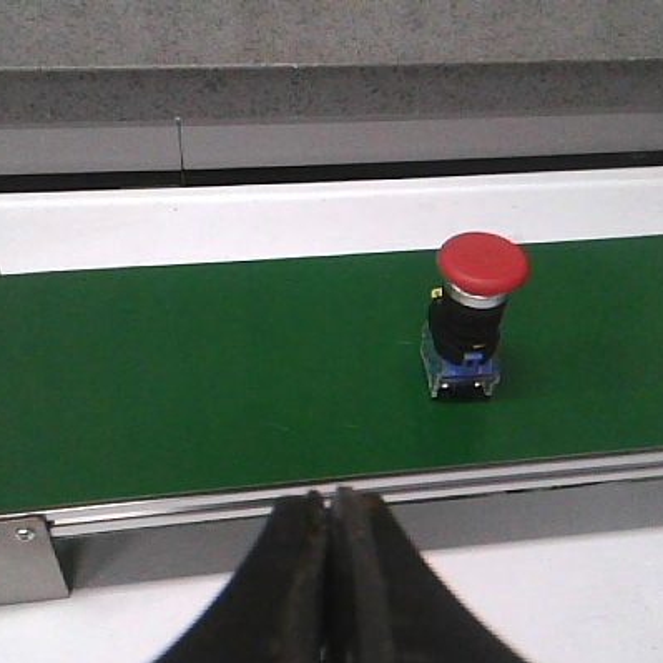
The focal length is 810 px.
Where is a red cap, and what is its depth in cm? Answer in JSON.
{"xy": [482, 265], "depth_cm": 33.9}
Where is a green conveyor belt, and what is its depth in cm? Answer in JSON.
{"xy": [24, 391], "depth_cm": 37.7}
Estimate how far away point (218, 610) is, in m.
0.083
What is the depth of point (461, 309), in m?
0.348
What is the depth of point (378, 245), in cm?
56.6
